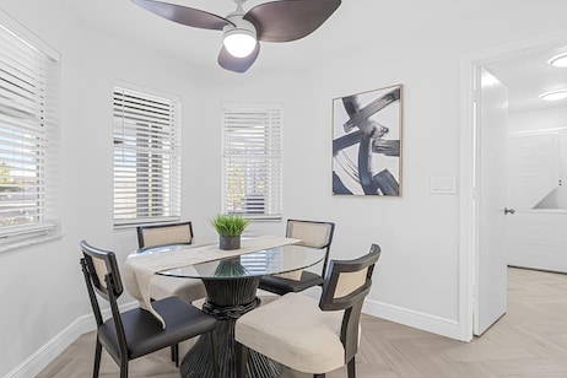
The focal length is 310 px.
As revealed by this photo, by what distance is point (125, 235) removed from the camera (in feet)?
9.13

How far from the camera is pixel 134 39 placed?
2780mm

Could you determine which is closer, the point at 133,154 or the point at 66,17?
the point at 66,17

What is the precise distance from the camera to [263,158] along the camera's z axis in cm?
362

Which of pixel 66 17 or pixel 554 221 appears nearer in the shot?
pixel 66 17

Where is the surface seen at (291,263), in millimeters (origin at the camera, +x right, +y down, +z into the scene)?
(41, 430, 1813)

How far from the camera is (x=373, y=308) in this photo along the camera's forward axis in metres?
3.04

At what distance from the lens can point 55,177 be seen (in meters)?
2.18

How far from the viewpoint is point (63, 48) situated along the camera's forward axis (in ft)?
7.43

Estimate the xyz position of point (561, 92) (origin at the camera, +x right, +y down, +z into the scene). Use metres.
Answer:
(3.64, -1.26, 4.41)

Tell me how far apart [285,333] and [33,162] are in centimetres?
196

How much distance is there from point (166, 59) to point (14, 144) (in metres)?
1.71

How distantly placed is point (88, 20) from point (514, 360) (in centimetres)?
409

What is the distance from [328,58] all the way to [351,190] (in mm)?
1398

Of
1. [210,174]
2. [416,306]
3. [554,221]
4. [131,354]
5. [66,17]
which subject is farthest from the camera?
[554,221]

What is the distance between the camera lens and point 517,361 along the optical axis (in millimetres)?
2288

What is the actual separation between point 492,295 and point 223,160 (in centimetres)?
289

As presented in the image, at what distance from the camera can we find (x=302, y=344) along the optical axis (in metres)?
1.43

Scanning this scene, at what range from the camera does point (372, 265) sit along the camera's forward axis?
61.8 inches

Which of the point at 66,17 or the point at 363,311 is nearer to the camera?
the point at 66,17

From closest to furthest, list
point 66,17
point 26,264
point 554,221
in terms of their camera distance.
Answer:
1. point 26,264
2. point 66,17
3. point 554,221

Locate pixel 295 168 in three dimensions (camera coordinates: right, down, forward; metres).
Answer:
(0.12, -0.22, 3.56)

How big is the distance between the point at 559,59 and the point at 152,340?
4.17m
